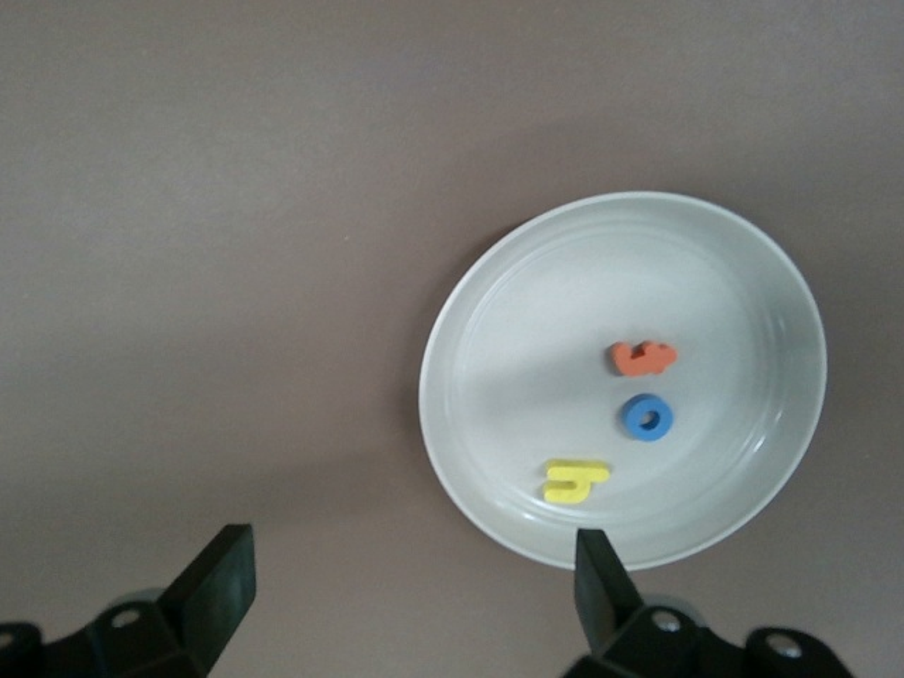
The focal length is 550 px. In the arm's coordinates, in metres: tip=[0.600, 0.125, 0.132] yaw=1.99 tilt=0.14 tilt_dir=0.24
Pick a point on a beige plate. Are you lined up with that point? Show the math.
Beige plate: at (480, 425)
Going straight down, the gripper lands at: (436, 404)
Gap right in the picture ≈ 0.022 m
Gap up in the picture ≈ -0.016 m
Picture right, in the arm's axes = (cos(yaw), sin(yaw)) = (cos(1.99), sin(1.99)) = (-0.407, 0.913)
Picture up, in the arm's axes = (-sin(yaw), cos(yaw)) = (-0.913, -0.407)
Move = gap right × picture right + gap up × picture up = 0.022 × (-0.407, 0.913) + (-0.016) × (-0.913, -0.407) = (0.006, 0.027) m
Target = tip + move = (0.600, 0.125) + (0.006, 0.027) = (0.606, 0.152) m
Length of the move = √(0.006² + 0.027²) = 0.028 m
Lined up (within 0.02 m)? 0.028 ≥ 0.02, so no
